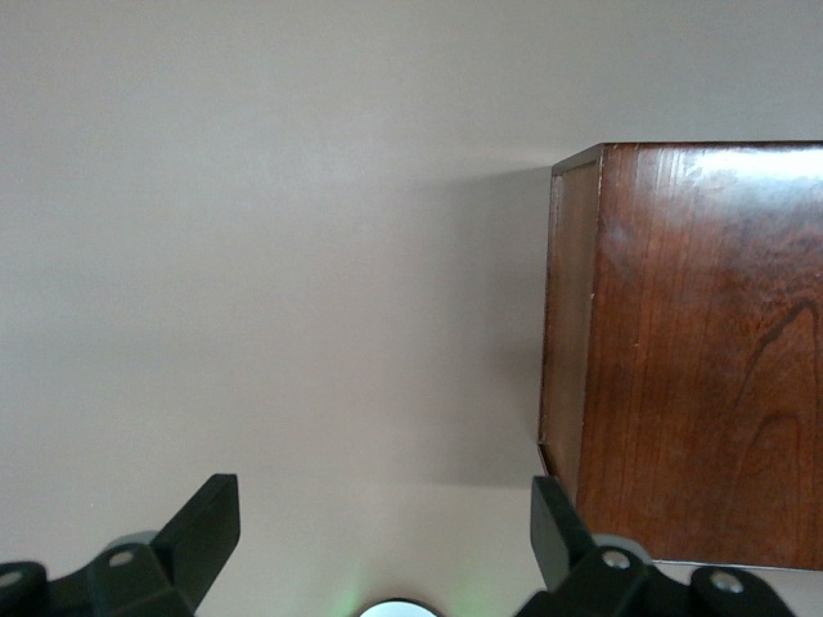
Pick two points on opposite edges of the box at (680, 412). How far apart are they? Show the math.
Real size ~ 33.7 cm
Endpoints: (680, 143), (680, 558)
Apparent size = 558 - 143 = 415 px
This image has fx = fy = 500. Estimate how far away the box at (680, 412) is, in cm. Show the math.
Distance from the camera = focal length * real size / apparent size = 500 * 33.7 / 415 = 40.6 cm
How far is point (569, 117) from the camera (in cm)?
55.1
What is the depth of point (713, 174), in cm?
35.8
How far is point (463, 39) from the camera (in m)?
0.55
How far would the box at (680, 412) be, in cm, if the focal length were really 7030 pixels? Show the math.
Distance from the camera = focal length * real size / apparent size = 7030 * 33.7 / 415 = 570.9 cm
